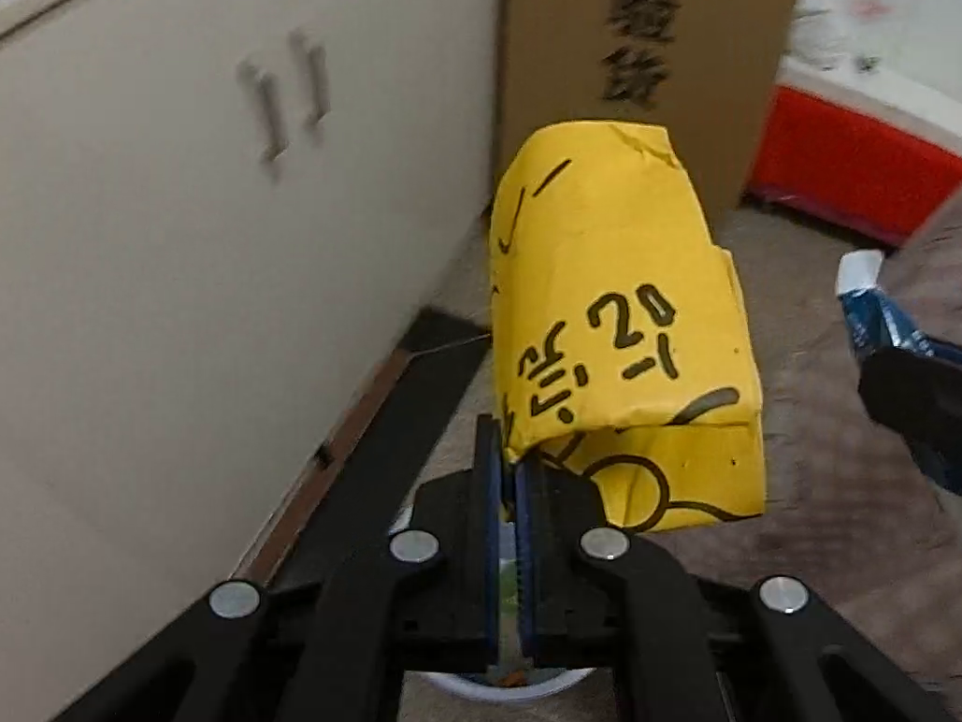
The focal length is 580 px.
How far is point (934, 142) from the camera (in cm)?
100.8
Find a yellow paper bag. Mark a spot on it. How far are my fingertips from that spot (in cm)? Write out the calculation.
Where the fingertips would meet: at (497, 435), depth ≈ 13.1 cm
Yellow paper bag: at (625, 371), depth ≈ 9.5 cm
Ahead = object depth - fingertip depth = 9.5 - 13.1 = -3.6 cm
Right of the fingertips ≈ 2.2 cm
Down from the fingertips ≈ -2.0 cm
Distance = √(ahead² + right² + down²) = √((-3.6)² + 2.2² + (-2.0)²) = 4.7 cm
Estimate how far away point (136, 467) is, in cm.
43.2
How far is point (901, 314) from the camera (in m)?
0.108
